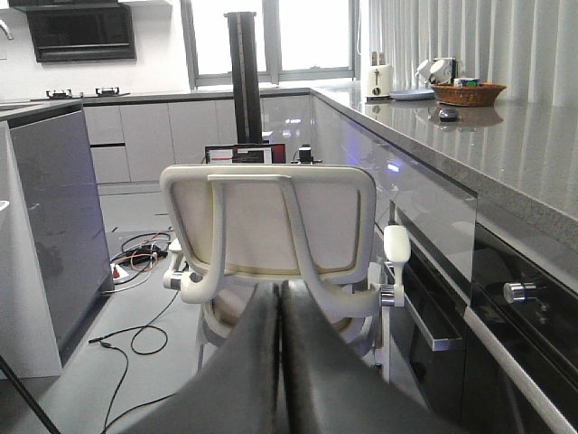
Which sits further from the lens, pixel (349, 202) or pixel (215, 358)?
A: pixel (215, 358)
B: pixel (349, 202)
B
Distance from pixel (419, 165) to pixel (215, 358)?
A: 561 mm
B: 1152 mm
B
Let me know the depth of pixel (47, 228).
A: 477 mm
B: 876 mm
C: 1609 mm
D: 260 mm
C
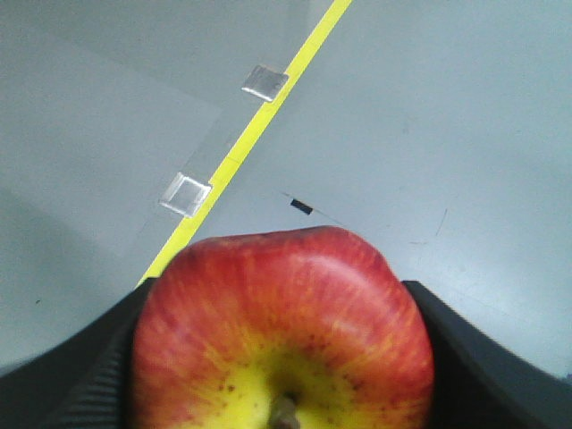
Which sits further from the lens, pixel (214, 57) or pixel (244, 325)?
A: pixel (244, 325)
B: pixel (214, 57)
B
Distance from pixel (414, 199) to pixel (280, 67)?
A: 1105 mm
B: 603 mm
B
Let me know the depth of pixel (414, 199).
A: 2499 mm
B: 556 mm
C: 5300 mm
D: 1179 mm
D
